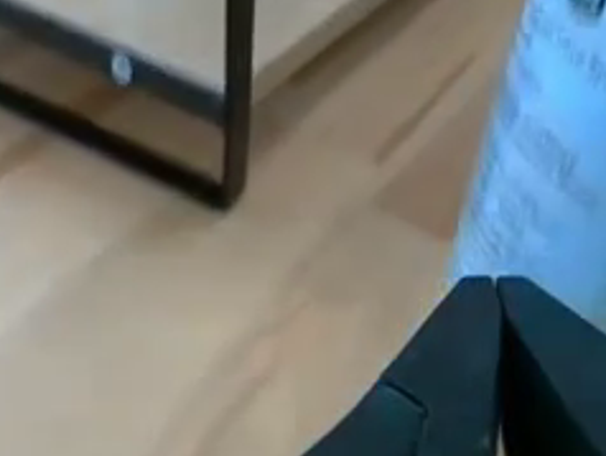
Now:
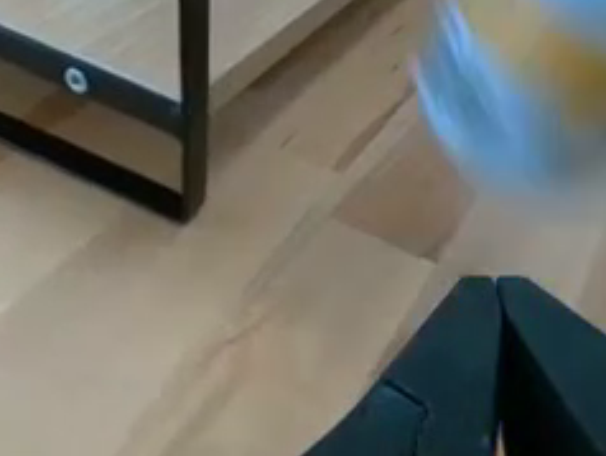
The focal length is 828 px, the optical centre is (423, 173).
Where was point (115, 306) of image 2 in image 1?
[157, 292]
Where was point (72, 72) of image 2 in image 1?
[118, 60]
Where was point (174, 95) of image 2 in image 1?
[217, 84]
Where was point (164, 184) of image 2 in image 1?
[205, 174]
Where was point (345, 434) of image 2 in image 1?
on the gripper
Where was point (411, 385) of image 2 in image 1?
on the gripper
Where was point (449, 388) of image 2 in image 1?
on the gripper
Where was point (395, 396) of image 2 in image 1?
on the gripper
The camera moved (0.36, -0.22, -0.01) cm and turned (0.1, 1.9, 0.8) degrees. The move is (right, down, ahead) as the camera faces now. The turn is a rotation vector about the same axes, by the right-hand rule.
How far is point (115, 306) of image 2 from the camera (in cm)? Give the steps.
Match in image 1: (157, 292)
Lens distortion: small
Without the rotation = (157, 292) rotated by (-0.1, -1.9, -0.8) degrees = (128, 299)
Parallax in x = 128 - 115 = 13 px
Pixels from centre = 128 - 423 = -295 px
Depth = (focal length * move right - pixels from centre * move ahead) / parallax = (828 * 0.36 - (-295) * (-0.01)) / 13 = (298.08 - 2.95) / 13 = 295.13 / 13 = 22.7 cm
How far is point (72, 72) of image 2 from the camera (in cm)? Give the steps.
Match in image 1: (118, 60)
Lens distortion: small
Without the rotation = (118, 60) rotated by (-0.1, -1.9, -0.8) degrees = (85, 65)
Parallax in x = 85 - 72 = 13 px
Pixels from centre = 85 - 423 = -338 px
Depth = (focal length * move right - pixels from centre * move ahead) / parallax = (828 * 0.36 - (-338) * (-0.01)) / 13 = (298.08 - 3.38) / 13 = 294.7 / 13 = 22.7 cm
